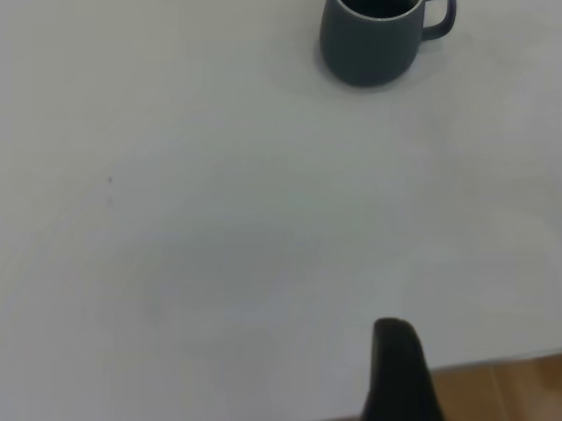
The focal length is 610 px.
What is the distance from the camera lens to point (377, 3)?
575 mm

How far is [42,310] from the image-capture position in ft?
1.63

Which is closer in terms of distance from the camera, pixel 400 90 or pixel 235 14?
pixel 400 90

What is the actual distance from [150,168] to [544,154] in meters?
0.36

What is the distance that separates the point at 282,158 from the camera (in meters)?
0.56

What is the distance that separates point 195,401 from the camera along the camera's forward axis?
0.46m

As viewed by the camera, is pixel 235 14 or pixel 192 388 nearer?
pixel 192 388

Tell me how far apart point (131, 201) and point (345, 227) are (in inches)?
7.43

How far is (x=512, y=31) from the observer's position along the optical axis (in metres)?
0.62

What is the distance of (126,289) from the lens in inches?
19.80

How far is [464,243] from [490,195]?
0.179 ft

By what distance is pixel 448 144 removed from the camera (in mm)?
560

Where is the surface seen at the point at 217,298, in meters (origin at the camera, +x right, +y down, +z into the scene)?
(-0.052, 0.072, 0.498)

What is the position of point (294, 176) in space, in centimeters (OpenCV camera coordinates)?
(1.3, -3.1, 54.8)

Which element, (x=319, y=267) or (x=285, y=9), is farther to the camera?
(x=285, y=9)

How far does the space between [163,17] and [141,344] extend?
33.7cm

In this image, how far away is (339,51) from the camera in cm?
55.7

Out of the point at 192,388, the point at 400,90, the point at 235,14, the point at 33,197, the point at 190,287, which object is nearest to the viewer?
the point at 192,388

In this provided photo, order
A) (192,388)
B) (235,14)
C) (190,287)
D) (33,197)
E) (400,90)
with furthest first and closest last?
(235,14), (400,90), (33,197), (190,287), (192,388)

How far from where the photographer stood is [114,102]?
587mm

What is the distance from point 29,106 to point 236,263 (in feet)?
0.84

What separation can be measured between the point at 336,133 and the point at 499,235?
171 millimetres

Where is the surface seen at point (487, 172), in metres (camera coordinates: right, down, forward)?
(0.185, -0.034, 0.546)
